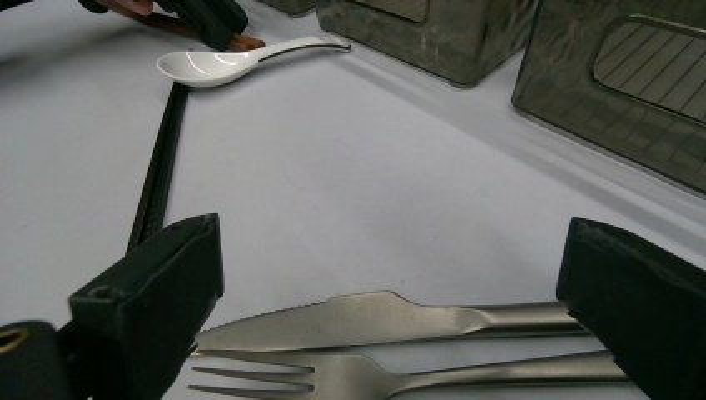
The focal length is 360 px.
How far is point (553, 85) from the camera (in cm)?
17.9
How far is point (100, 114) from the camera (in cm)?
25.8
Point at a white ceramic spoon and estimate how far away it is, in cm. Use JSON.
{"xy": [198, 69], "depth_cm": 25.4}
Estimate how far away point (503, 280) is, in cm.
14.3
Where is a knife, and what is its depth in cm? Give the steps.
Position in the image: (367, 319)
Edge pixels: (389, 293), (392, 343)
Apparent size = √((392 − 389)² + (343 − 293)²) = 50 px
Actual size ≈ 1.9 cm
Depth = focal length × actual size / apparent size = 360 × 1.9 / 50 = 13.7 cm
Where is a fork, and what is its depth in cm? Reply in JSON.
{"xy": [342, 377], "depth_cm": 12.6}
